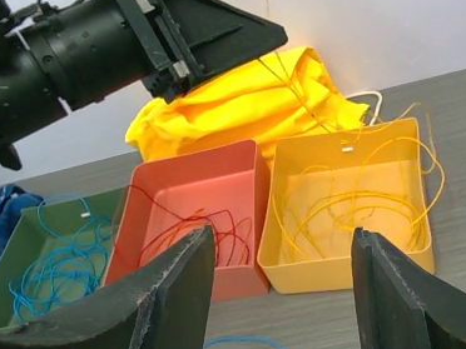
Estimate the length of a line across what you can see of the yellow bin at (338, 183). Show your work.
True size ≈ 19.2 cm
Edge pixels: (267, 216), (425, 197)
Size in the image = √((425 − 267)² + (216 − 197)²) = 159 px
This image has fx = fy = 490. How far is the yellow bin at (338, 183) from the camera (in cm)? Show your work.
Distance from the camera = focal length × true size ÷ size in the image = 490 × 19.2 ÷ 159 = 59.2 cm
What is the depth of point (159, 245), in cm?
65.4
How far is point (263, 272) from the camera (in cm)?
52.6
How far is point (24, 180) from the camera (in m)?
0.889
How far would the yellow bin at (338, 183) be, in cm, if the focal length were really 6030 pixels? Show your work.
Distance from the camera = focal length × true size ÷ size in the image = 6030 × 19.2 ÷ 159 = 728.2 cm
